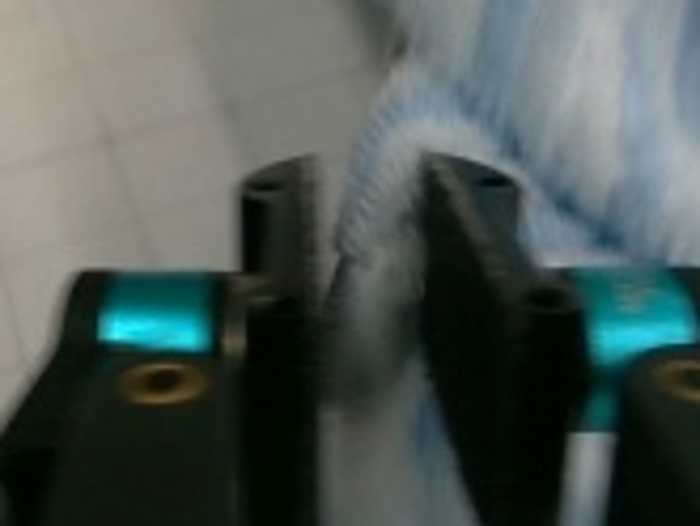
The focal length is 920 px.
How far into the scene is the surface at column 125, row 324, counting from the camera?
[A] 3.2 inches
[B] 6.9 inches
[A] 3.2 inches
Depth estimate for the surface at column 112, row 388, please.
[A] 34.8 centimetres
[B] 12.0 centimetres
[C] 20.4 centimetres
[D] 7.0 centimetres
[D] 7.0 centimetres
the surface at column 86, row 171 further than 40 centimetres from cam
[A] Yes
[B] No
[B] No
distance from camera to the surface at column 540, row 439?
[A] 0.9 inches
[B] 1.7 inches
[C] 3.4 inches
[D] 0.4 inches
[C] 3.4 inches
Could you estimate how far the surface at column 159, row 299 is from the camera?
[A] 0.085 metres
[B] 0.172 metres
[A] 0.085 metres
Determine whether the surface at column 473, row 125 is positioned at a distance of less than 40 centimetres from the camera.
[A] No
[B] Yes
[B] Yes
